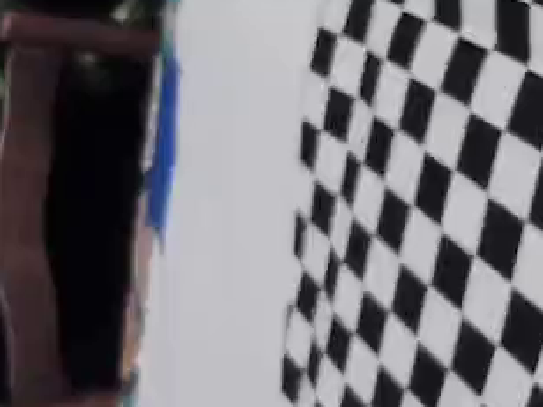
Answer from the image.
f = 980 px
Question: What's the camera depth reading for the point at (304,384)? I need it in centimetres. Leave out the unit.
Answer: 41.2

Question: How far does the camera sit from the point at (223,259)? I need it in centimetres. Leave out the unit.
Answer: 51.0

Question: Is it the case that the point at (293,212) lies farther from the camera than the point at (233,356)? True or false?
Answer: false

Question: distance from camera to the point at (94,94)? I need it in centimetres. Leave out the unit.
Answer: 106.6

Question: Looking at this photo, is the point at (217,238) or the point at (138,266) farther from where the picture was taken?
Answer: point at (138,266)

